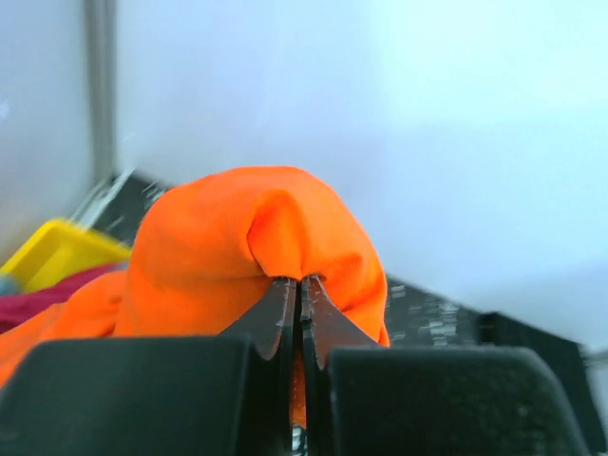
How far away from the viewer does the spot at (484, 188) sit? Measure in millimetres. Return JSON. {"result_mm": 584}
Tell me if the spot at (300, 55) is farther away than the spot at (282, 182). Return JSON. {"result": true}
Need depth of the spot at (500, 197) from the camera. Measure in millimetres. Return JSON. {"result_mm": 593}
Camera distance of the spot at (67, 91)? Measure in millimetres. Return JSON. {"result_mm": 486}
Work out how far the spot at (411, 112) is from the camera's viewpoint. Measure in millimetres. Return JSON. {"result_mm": 504}
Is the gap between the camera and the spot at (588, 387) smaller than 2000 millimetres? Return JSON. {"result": true}
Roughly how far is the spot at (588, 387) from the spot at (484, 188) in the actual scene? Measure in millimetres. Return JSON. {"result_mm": 617}
